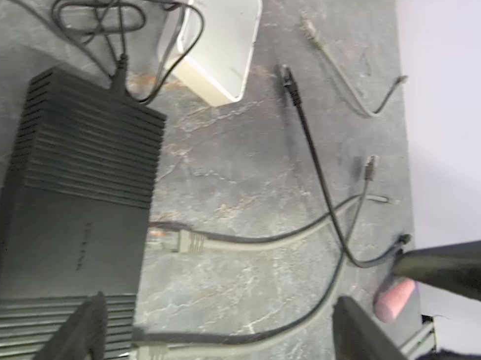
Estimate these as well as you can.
Operator: Estimate the left/right move needed to align the gripper with the white box at (219,19). Use cm.
Robot: 0.9 to the right
Operator: How far do the fingertips need to slide left or right to match up with the black ribbed switch at (70,208), in cm?
Robot: 6.0 to the left
Operator: Give me the depth of the black ribbed switch at (70,208). Use cm. Leave out the unit.
Robot: 14.7
Operator: The white box at (219,19) — depth, in cm? Leave out the unit.
Robot: 24.3
Operator: vertical distance from gripper axis to the white box at (219,19) (tool frame), in cm?
Robot: 4.7 up
